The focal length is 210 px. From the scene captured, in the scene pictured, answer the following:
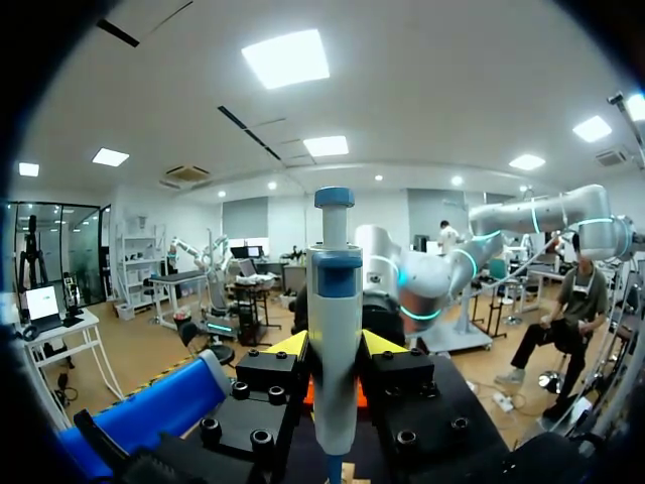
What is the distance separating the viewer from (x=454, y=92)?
55.57 inches

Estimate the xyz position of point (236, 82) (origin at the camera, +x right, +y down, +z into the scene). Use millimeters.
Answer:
(-854, -1510, 1296)

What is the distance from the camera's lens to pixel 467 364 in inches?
61.34

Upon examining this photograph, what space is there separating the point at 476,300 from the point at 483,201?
390.9cm

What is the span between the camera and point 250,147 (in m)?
2.736

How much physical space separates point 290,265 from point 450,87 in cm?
378.9

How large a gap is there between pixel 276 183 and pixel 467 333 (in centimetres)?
443.8

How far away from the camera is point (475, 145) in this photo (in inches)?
96.37

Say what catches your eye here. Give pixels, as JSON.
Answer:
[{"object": "pipette", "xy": [335, 333]}]

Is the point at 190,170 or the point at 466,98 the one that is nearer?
the point at 466,98

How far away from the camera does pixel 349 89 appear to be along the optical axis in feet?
5.278

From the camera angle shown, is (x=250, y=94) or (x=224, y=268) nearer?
(x=250, y=94)

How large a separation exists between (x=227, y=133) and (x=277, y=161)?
4.271ft

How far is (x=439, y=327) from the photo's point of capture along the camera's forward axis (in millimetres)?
2319

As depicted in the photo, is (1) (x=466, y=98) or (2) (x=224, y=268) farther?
(2) (x=224, y=268)

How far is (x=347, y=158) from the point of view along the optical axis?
349.9cm

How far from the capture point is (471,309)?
3077 mm

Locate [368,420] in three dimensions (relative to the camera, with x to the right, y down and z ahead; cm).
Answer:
(8.4, 39.6, 38.5)
